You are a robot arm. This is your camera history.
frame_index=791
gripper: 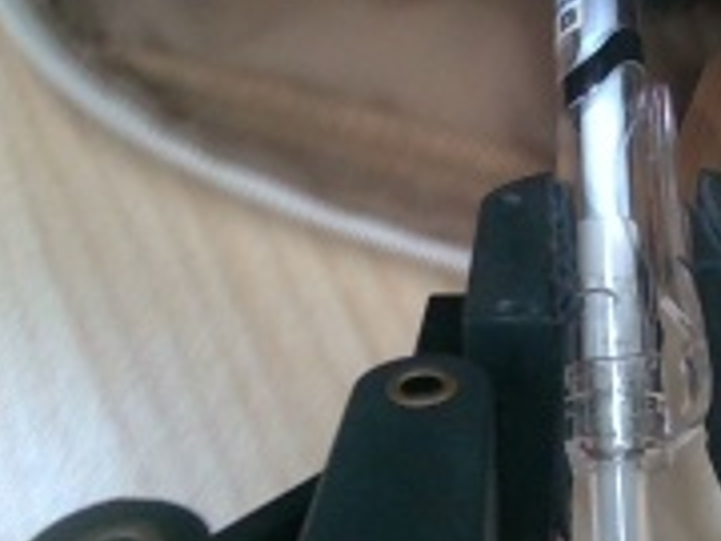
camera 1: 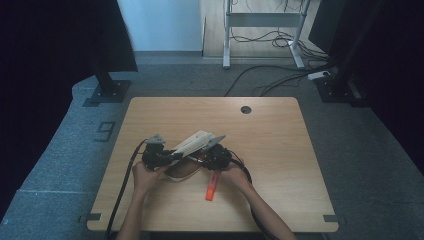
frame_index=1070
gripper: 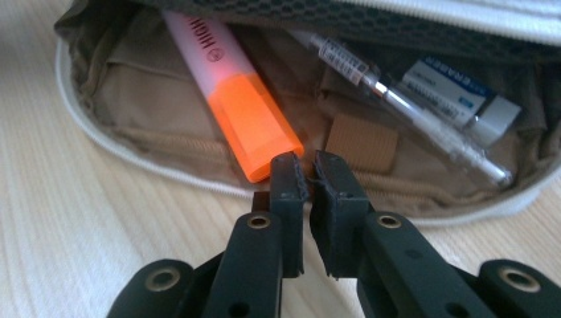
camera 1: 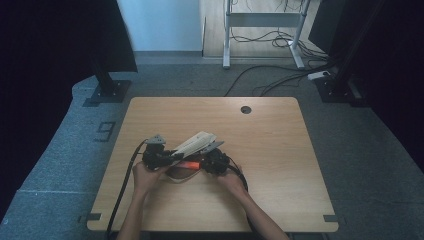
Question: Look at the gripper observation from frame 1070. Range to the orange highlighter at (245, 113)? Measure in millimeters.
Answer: 118 millimeters

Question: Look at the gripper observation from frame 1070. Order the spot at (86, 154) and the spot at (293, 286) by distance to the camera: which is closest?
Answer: the spot at (293, 286)

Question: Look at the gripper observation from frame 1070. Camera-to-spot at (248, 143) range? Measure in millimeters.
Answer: 105 millimeters

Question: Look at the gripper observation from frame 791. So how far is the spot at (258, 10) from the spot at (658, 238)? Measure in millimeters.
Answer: 89 millimeters

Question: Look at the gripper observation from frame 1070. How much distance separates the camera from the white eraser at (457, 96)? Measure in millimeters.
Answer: 113 millimeters

